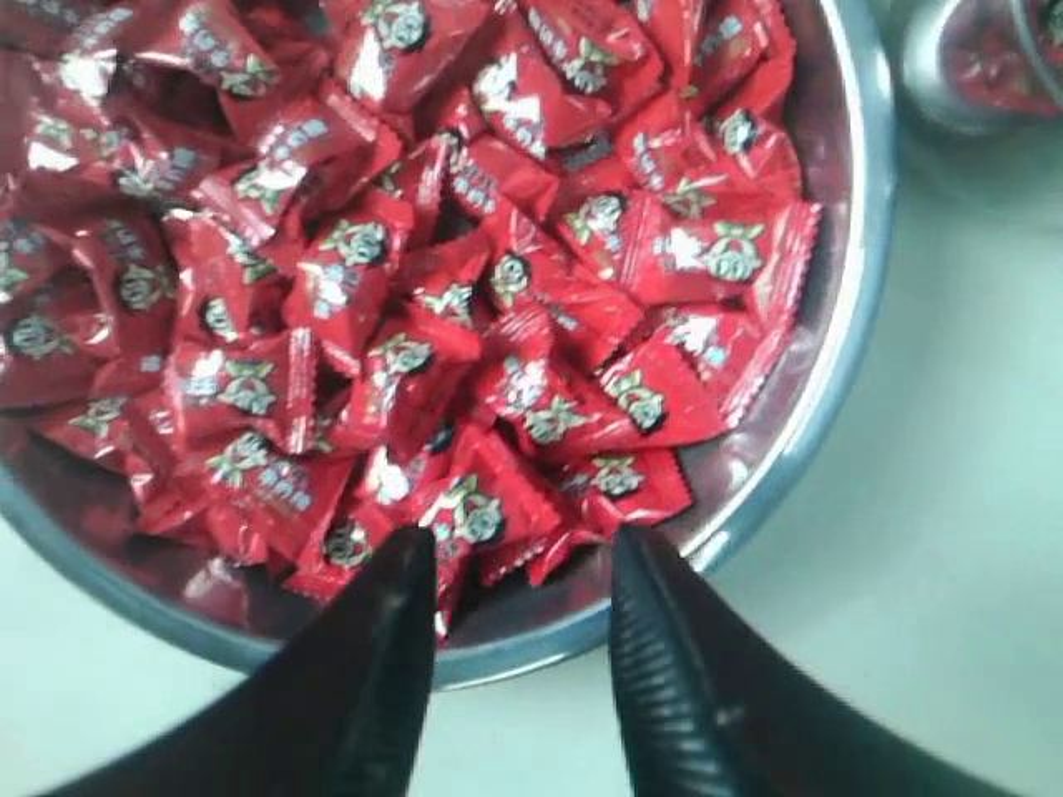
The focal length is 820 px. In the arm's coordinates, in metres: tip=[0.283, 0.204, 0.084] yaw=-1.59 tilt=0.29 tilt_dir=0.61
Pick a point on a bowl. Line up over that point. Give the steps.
Bowl: pixel (72, 510)
Spot straight below the gripper: (581, 451)
Gap right in the picture ≈ -0.125 m
Gap up in the picture ≈ -0.016 m
Picture right, in the arm's axes = (cos(yaw), sin(yaw)) = (cos(-1.59), sin(-1.59)) = (-0.019, -1.000)
Picture up, in the arm's axes = (-sin(yaw), cos(yaw)) = (1.000, -0.019)
Move = gap right × picture right + gap up × picture up = -0.125 × (-0.019, -1.000) + (-0.016) × (1.000, -0.019) = (-0.014, 0.125) m
Target = tip + move = (0.283, 0.204) + (-0.014, 0.125) = (0.269, 0.329) m
Distance to move = √((-0.014)² + 0.125²) = 0.126 m
Lined up already (within 0.02 m)? 0.126 ≥ 0.02, so no
